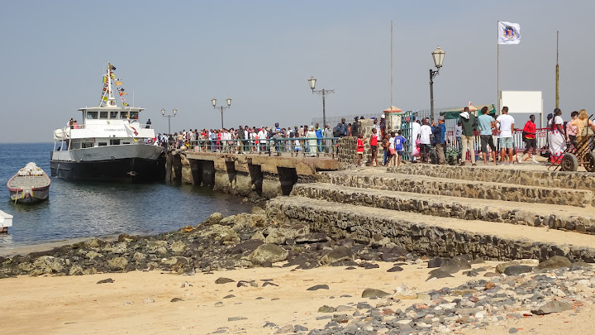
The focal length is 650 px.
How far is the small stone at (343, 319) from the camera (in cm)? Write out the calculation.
Opposite edges: (333, 319), (351, 318)
Physical size ≈ 18.5 cm
Size in the image = √((351 - 333)² + (319 - 318)²) = 18 px
Depth = focal length × physical size / size in the image = 650 × 18.5 / 18 = 668.1 cm
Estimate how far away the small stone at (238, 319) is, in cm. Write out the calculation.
Opposite edges: (227, 319), (247, 318)
Physical size ≈ 24.3 cm
Size in the image = √((247 - 227)² + (319 - 318)²) = 20 px
Depth = focal length × physical size / size in the image = 650 × 24.3 / 20 = 789.8 cm
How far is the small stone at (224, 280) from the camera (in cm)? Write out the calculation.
Opposite edges: (214, 280), (234, 280)
Physical size ≈ 34.0 cm
Size in the image = 234 - 214 = 20 px
Depth = focal length × physical size / size in the image = 650 × 34.0 / 20 = 1105.0 cm
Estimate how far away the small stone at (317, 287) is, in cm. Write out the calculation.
Opposite edges: (306, 289), (329, 288)
Physical size ≈ 34.5 cm
Size in the image = √((329 - 306)² + (289 - 288)²) = 23 px
Depth = focal length × physical size / size in the image = 650 × 34.5 / 23 = 975.0 cm
